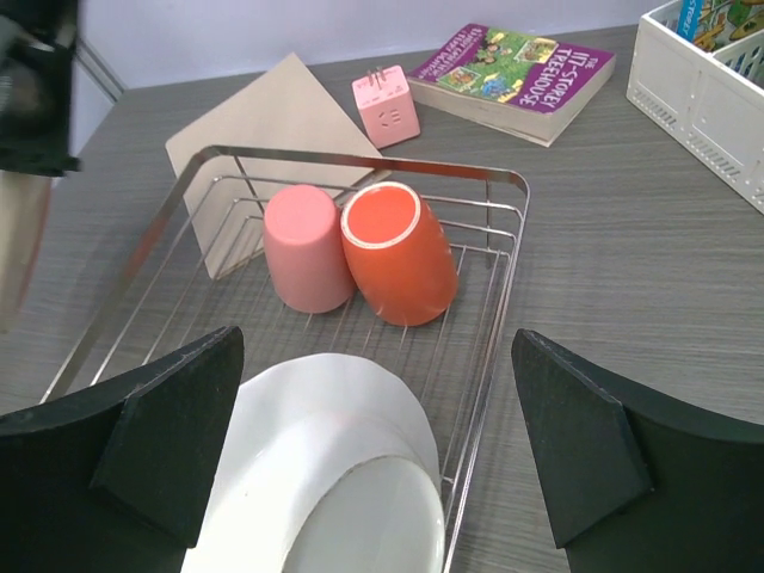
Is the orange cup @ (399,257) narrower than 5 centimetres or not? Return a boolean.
false

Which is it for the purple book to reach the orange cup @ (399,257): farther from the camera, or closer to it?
closer

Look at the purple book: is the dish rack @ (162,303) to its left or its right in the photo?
left

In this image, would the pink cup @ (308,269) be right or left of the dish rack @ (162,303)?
right

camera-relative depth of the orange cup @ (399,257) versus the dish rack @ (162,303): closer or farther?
closer

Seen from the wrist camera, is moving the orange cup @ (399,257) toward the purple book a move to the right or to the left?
right

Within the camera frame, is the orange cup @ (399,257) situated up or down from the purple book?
down

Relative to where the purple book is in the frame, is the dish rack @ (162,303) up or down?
down

